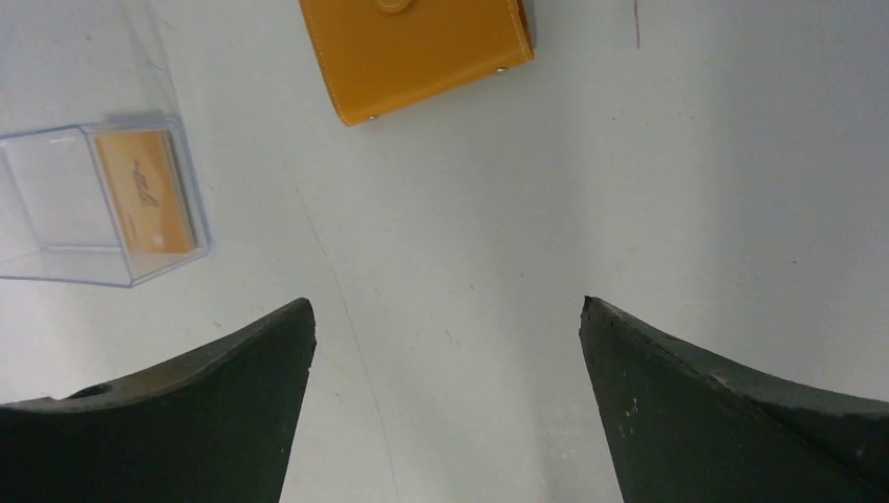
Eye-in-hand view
hand lateral shift for the wallet = 2.1 cm to the left
the wallet z distance from camera = 21.4 cm
